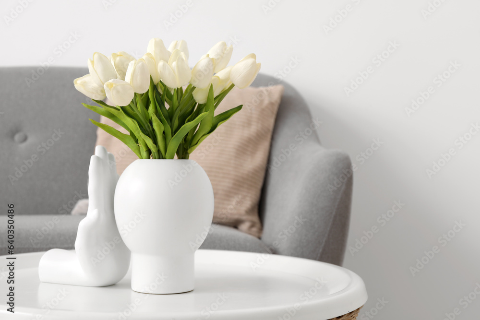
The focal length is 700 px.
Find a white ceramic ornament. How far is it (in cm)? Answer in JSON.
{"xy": [92, 236], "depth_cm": 104.8}
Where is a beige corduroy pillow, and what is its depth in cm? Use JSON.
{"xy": [227, 154], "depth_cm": 186.8}
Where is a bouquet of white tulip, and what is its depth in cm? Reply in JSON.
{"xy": [164, 96], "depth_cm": 108.0}
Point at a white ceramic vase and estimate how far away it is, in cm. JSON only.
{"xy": [163, 221], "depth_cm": 101.6}
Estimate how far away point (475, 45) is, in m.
2.136
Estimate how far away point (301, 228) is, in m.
1.567
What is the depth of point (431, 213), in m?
2.147
